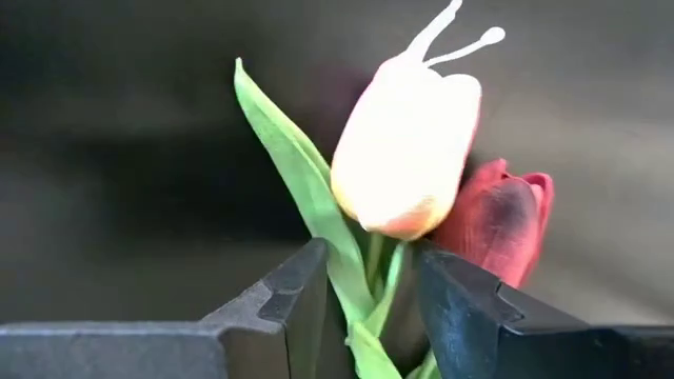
What's the distance between the gripper's fingertips and the leaf at 359,284? A rough figure will do.
=> about 1 cm
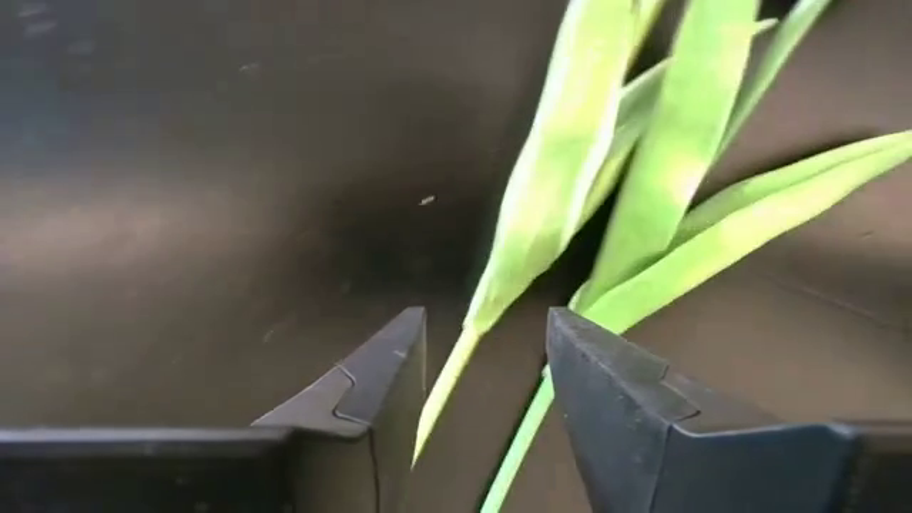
What's the distance between the gripper's fingertips and the leaves at 570,214? A rough figure will do.
=> about 3 cm
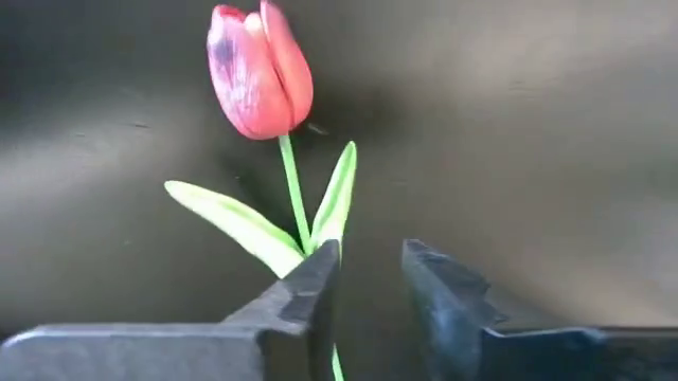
What's the distance between the gripper's fingertips and the dark red tulip at 260,69? A rough figure will do.
=> about 7 cm
